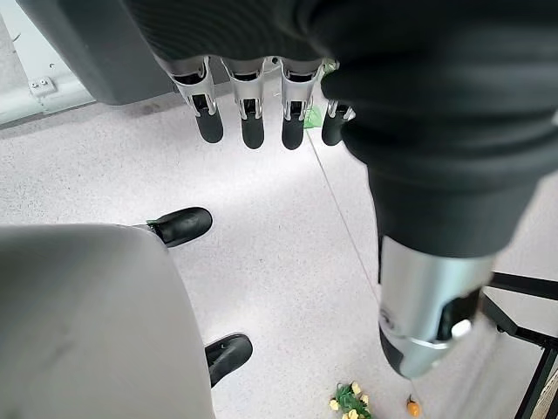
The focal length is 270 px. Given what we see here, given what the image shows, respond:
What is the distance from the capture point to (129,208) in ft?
1.892

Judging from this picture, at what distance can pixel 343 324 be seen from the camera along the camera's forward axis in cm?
67.1

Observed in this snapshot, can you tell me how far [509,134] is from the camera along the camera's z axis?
0.154ft

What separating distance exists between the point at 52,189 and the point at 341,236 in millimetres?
630

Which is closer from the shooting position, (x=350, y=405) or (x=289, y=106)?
(x=289, y=106)

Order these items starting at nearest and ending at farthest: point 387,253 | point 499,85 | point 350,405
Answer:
point 499,85
point 387,253
point 350,405

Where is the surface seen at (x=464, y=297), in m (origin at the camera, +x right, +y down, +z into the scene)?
(0.046, 0.018, 0.070)

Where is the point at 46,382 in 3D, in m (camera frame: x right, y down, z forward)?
(-0.090, 0.060, 0.103)

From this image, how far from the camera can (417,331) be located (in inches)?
3.07

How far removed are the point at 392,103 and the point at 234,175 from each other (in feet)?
1.982

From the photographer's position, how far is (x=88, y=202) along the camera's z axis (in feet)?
1.840

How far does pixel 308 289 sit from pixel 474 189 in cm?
62.3

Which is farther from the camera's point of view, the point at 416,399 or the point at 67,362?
the point at 416,399

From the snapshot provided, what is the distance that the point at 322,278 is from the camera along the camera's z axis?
66.5 cm

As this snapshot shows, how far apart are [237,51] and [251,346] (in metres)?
0.615

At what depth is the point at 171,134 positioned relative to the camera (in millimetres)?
604

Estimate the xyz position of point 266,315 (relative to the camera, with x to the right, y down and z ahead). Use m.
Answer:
(-0.043, 0.207, 0.627)

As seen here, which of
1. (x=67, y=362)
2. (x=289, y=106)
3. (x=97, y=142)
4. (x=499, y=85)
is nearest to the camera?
(x=499, y=85)

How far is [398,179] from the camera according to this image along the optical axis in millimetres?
59

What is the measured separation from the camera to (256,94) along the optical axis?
0.492ft

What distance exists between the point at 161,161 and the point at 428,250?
0.628 metres

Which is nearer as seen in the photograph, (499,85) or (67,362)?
(499,85)

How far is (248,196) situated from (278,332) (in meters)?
0.321
